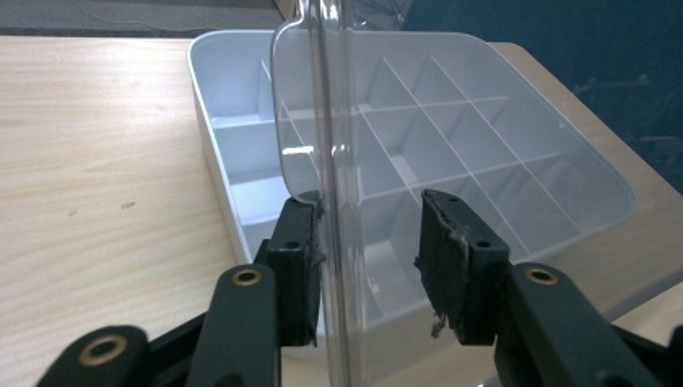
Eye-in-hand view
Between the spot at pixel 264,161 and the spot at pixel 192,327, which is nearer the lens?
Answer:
The spot at pixel 192,327.
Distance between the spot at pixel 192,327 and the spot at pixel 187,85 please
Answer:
About 12.4 in.
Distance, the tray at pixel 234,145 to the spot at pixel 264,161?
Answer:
About 1.2 in.
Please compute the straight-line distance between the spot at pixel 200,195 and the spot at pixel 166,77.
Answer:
About 5.5 in.
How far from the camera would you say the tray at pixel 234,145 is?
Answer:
About 10.1 in.
